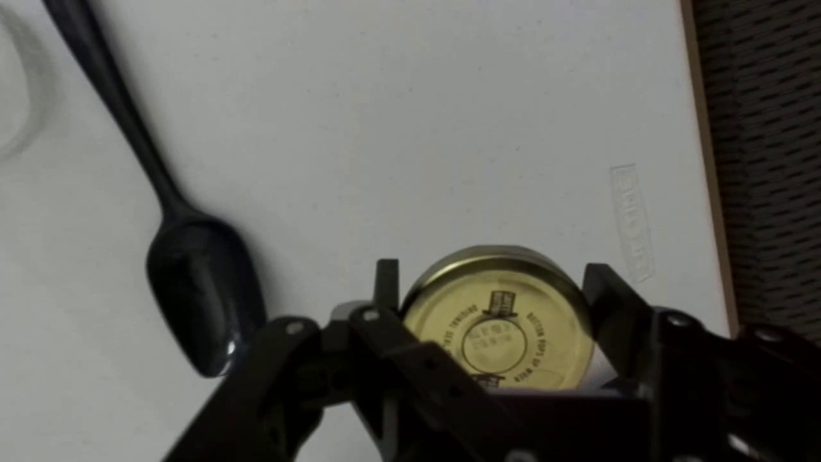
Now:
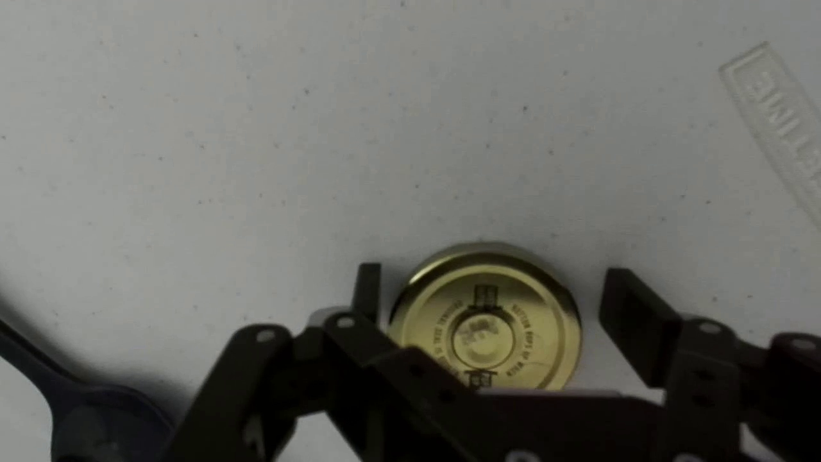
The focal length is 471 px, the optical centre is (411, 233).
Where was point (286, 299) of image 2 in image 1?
[345, 204]
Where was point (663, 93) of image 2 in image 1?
[583, 169]
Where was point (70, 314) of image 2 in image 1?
[200, 162]
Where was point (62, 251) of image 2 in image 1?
[216, 121]
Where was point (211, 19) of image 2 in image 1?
[375, 30]
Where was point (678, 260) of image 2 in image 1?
[561, 259]
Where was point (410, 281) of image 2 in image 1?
moved
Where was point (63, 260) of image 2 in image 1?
[214, 127]
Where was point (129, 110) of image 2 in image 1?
[303, 57]
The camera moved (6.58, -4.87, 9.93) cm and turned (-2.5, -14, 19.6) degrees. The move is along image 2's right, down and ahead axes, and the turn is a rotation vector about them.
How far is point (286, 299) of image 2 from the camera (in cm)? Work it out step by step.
Match in image 1: (345, 204)
Lens distortion: small
Without the rotation = (345, 204) rotated by (2.5, 14, -19.6) degrees = (449, 188)
Parallax in x = 449 - 286 = 163 px
Pixels from centre = 449 - 411 = 38 px
Depth = (focal length · move right - pixels from centre · move ahead) / parallax = (471 · 6.58 - 38 · 9.93) / 163 = (3099.18 - 377.34) / 163 = 2721.84 / 163 = 16.7 cm
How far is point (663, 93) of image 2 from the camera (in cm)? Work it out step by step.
Match in image 1: (583, 169)
Lens distortion: small
Without the rotation = (583, 169) rotated by (2.5, 14, -19.6) degrees = (688, 56)
Parallax in y = 56 - 93 = -37 px
Pixels from centre = 56 - 233 = -177 px
Depth = (focal length · move down - pixels from centre · move ahead) / parallax = (471 · (-4.87) - (-177) · 9.93) / (-37) = (-2293.77 - (-1757.61)) / (-37) = -536.16 / (-37) = 14.5 cm
